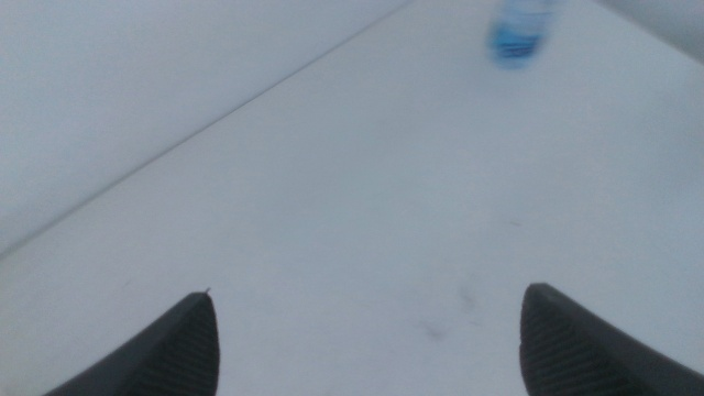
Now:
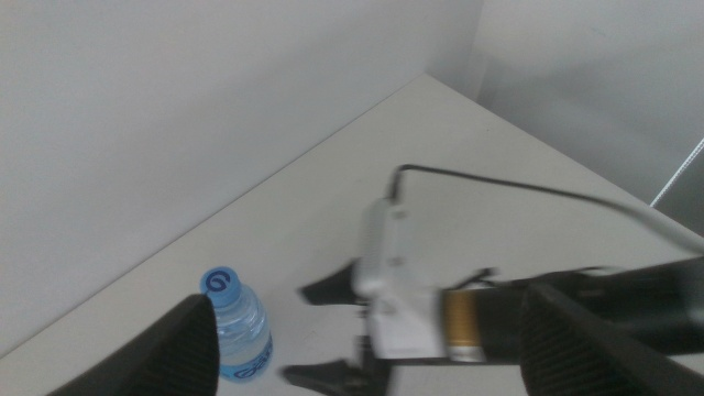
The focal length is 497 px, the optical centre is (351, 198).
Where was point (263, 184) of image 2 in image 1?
[325, 58]
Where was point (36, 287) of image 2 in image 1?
[115, 139]
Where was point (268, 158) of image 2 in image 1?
[332, 29]
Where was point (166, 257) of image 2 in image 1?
[233, 125]
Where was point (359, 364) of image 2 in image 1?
moved
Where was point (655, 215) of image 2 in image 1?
out of view
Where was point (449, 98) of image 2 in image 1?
out of view
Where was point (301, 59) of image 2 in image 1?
out of view
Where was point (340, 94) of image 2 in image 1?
out of view
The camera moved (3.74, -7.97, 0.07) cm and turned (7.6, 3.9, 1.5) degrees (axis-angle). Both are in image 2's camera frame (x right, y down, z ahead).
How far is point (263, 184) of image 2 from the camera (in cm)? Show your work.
In image 1: (325, 58)
Lens distortion: small
Corrected for the turn = (325, 58) rotated by (-7.6, -3.9, -1.5) degrees = (289, 128)
Disparity in y = 128 - 184 = -56 px
Pixels from centre = 128 - 198 = -70 px
Depth = (focal length × move down - pixels from centre × move ahead) / disparity = (497 × (-7.97) - (-70) × 0.07) / (-56) = (-3961.09 - (-4.9)) / (-56) = -3956.19 / (-56) = 70.6 cm
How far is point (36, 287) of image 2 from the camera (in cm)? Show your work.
In image 1: (115, 139)
Lens distortion: small
Corrected for the turn = (115, 139) rotated by (-7.6, -3.9, -1.5) degrees = (73, 211)
Disparity in y = 211 - 287 = -76 px
Pixels from centre = 211 - 198 = 13 px
Depth = (focal length × move down - pixels from centre × move ahead) / disparity = (497 × (-7.97) - 13 × 0.07) / (-76) = (-3961.09 - 0.91) / (-76) = -3962 / (-76) = 52.1 cm
